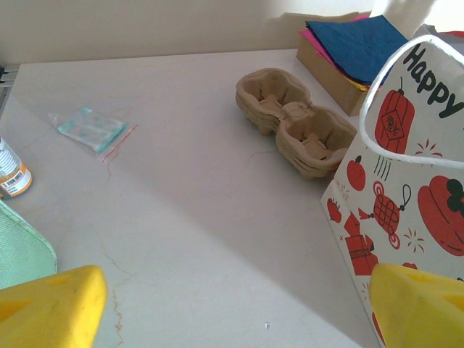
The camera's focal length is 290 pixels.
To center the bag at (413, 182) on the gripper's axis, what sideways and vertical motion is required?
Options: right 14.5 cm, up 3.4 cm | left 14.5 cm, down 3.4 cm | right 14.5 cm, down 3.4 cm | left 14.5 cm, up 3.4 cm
right 14.5 cm, down 3.4 cm
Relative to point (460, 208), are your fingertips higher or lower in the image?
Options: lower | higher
lower
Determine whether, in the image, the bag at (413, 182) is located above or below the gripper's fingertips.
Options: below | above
above
